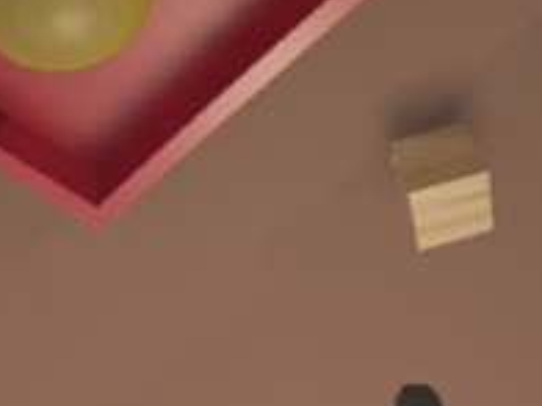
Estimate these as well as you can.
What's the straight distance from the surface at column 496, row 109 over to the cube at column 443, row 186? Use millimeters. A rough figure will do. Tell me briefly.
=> They're about 45 mm apart.
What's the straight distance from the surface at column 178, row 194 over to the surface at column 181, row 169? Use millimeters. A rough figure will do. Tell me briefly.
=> They're about 13 mm apart.
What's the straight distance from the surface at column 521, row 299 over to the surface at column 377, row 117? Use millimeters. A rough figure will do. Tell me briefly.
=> They're about 150 mm apart.
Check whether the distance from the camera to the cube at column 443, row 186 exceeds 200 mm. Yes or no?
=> yes
